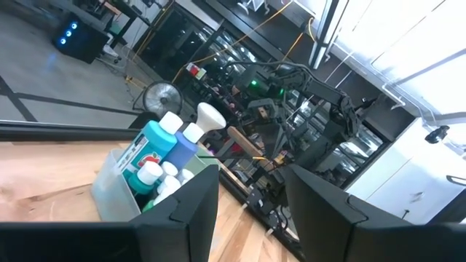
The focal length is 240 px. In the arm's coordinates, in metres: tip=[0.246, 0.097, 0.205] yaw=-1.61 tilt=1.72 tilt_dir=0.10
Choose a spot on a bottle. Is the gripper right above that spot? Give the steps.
Bottle: pixel (154, 142)
Going straight down, the gripper lands: below the image
Error right in the image ≈ -0.075 m
Error up in the image ≈ 0.212 m
Image right, in the arm's axes = (cos(yaw), sin(yaw)) = (cos(-1.61), sin(-1.61)) = (-0.039, -0.999)
Image up, in the arm's axes = (-sin(yaw), cos(yaw)) = (0.999, -0.039)
Move = error right · image right + error up · image up = -0.075 · (-0.039, -0.999) + 0.212 · (0.999, -0.039) = (0.215, 0.067) m
Target = tip + move = (0.246, 0.097) + (0.215, 0.067) = (0.461, 0.164) m
Distance to move = √(0.215² + 0.067²) = 0.225 m
Lined up (within 0.02 m)? 0.225 ≥ 0.02, so no
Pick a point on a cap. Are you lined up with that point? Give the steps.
Cap: pixel (170, 123)
Going straight down, the gripper lands: below the image
Error right in the image ≈ -0.077 m
Error up in the image ≈ 0.226 m
Image right, in the arm's axes = (cos(yaw), sin(yaw)) = (cos(-1.61), sin(-1.61)) = (-0.039, -0.999)
Image up, in the arm's axes = (-sin(yaw), cos(yaw)) = (0.999, -0.039)
Move = error right · image right + error up · image up = -0.077 · (-0.039, -0.999) + 0.226 · (0.999, -0.039) = (0.229, 0.068) m
Target = tip + move = (0.246, 0.097) + (0.229, 0.068) = (0.475, 0.165) m
Distance to move = √(0.229² + 0.068²) = 0.239 m
Lined up (within 0.02 m)? 0.239 ≥ 0.02, so no
